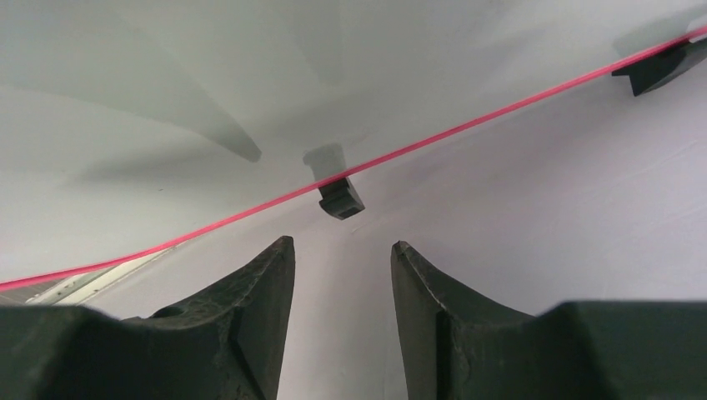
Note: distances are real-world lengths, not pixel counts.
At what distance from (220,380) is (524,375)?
5.1cm

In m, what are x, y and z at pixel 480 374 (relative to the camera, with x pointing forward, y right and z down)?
(0.056, 0.021, 0.027)

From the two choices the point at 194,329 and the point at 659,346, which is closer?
the point at 659,346

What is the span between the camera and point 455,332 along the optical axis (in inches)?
2.49

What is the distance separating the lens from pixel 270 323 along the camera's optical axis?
0.11 metres

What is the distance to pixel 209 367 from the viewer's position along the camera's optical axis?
0.199 ft

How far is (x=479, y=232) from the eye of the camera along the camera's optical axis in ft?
0.68

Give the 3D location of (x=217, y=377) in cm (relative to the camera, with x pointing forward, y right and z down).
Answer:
(6.4, -2.4, 3.1)

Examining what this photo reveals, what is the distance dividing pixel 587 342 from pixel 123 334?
0.05 metres

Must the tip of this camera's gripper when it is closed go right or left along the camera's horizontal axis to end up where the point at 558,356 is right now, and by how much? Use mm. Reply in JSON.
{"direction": "right", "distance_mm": 26}

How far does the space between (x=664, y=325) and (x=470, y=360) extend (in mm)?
29

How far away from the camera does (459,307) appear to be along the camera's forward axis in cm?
7.9

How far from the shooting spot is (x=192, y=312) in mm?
75

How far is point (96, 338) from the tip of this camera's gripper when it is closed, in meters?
0.11

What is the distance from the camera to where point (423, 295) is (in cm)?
9.0

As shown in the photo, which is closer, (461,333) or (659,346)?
(659,346)

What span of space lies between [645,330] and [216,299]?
0.08 m

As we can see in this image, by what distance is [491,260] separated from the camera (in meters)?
0.20

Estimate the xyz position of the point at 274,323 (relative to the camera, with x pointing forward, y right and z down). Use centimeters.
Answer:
(11.3, -2.3, 3.8)

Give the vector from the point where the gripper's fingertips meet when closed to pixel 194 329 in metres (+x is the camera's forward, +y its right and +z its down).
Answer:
(-0.093, -0.021, 0.002)

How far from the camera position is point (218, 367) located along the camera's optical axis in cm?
6.4
